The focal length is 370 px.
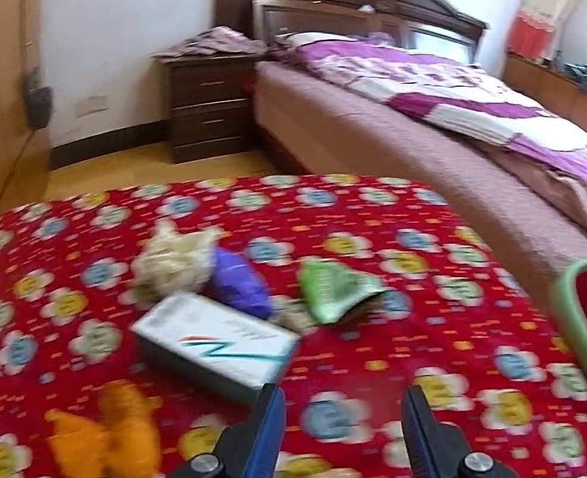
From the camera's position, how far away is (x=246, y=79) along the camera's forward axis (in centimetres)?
161.5

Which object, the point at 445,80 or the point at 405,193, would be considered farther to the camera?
the point at 445,80

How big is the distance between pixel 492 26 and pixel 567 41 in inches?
31.30

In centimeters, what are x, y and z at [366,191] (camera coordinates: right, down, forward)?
(8.2, -5.5, 41.3)

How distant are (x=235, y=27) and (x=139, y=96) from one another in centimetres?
59.9

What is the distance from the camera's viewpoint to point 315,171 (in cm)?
129.3

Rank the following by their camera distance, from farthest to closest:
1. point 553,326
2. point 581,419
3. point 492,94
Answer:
point 492,94 → point 553,326 → point 581,419

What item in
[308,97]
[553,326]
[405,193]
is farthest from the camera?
[308,97]

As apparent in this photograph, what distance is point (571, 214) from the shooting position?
65.3 centimetres

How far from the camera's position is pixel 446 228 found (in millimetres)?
364

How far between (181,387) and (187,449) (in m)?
0.040

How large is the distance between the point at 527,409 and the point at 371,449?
0.388 ft

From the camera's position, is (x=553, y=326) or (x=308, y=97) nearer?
(x=553, y=326)

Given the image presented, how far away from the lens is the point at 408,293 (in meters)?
0.281

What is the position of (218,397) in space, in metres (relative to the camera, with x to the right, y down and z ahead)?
(-0.047, 0.091, 0.198)

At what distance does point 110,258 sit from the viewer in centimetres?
29.4

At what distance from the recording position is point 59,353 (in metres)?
0.211

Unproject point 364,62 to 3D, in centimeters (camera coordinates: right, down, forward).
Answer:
(29.2, -82.1, 151.8)

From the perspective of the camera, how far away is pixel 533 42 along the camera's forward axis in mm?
2397

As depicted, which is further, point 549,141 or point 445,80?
point 445,80

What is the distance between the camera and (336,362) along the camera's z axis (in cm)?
22.5

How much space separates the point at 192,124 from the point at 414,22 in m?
1.622

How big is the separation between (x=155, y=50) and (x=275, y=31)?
24.29 inches
